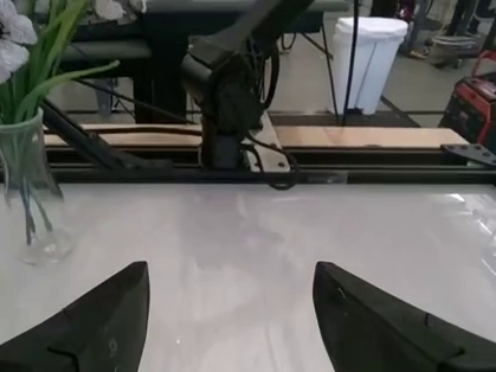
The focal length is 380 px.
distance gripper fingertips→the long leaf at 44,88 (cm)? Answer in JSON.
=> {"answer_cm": 22.7}
